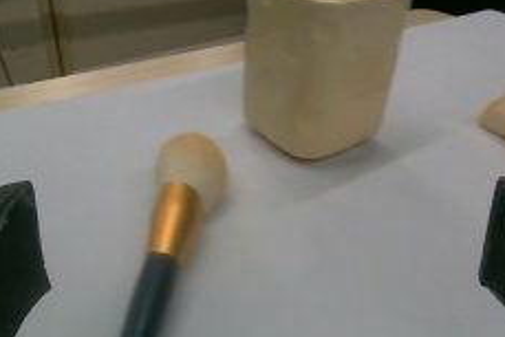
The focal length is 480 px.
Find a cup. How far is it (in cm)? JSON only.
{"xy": [325, 9], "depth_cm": 26.1}
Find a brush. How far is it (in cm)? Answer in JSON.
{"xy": [188, 161], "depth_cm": 26.2}
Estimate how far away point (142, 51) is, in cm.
163.0
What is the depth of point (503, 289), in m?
0.086
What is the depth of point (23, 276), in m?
0.085
